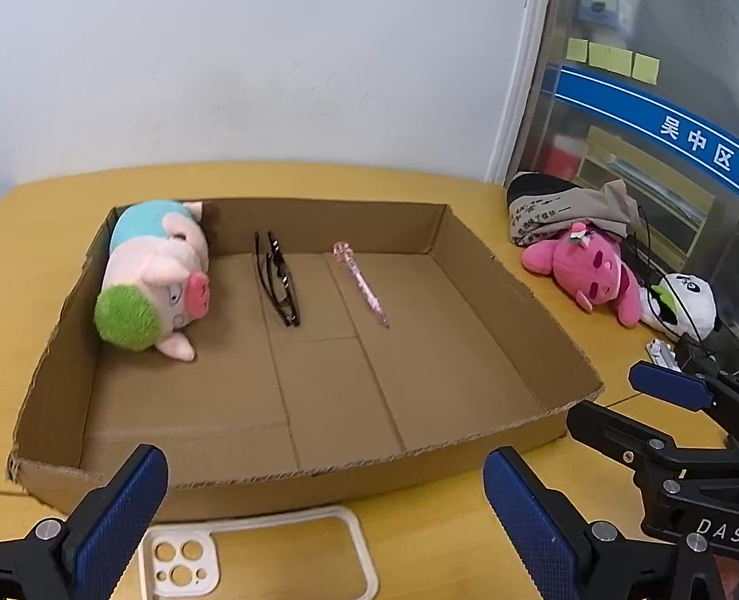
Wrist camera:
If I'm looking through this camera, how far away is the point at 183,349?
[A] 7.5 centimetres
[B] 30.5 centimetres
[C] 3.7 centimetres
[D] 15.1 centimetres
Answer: B
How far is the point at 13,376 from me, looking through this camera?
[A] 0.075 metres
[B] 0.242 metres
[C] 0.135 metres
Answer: B
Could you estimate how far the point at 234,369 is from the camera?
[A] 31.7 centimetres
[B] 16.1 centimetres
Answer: A
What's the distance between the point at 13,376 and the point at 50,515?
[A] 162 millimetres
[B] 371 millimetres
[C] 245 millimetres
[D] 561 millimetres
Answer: A
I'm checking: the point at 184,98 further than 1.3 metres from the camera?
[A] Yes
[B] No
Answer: B
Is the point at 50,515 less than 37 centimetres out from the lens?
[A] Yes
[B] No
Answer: A
